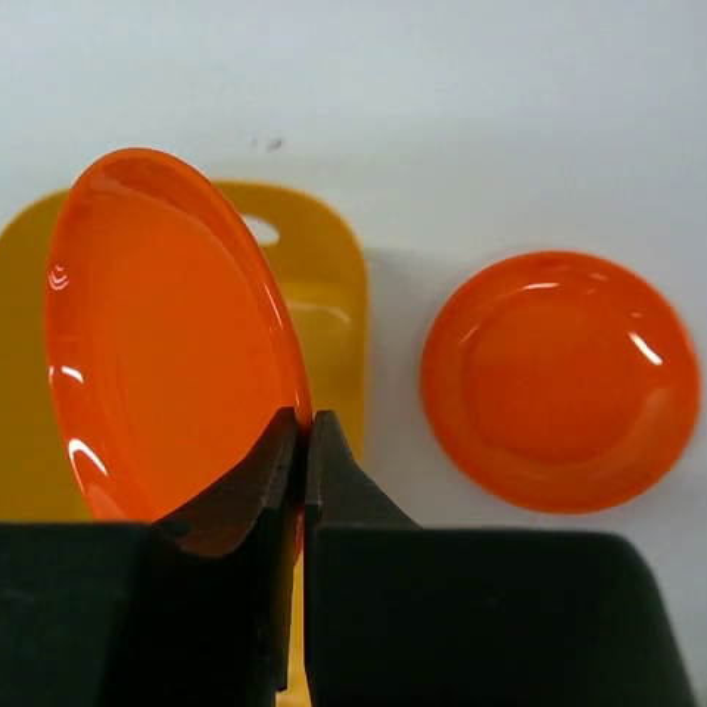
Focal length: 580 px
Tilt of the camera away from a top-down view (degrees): 13
